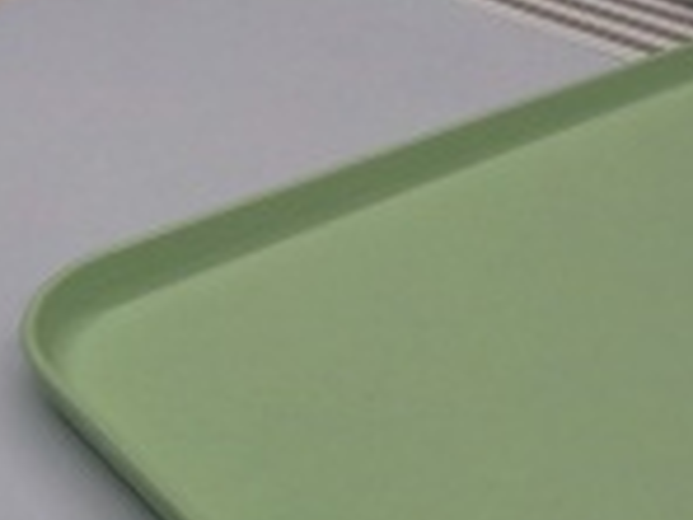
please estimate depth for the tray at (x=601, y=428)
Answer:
228 mm
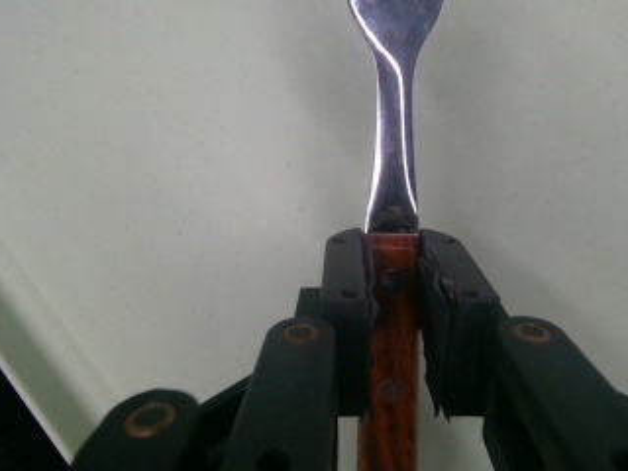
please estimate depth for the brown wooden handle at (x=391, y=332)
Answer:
87 mm
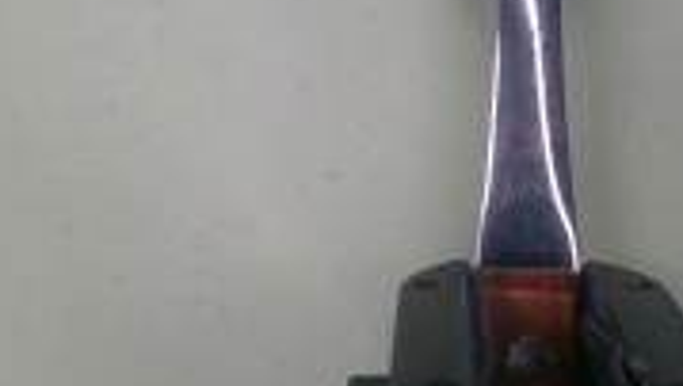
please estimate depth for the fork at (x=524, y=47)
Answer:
91 mm
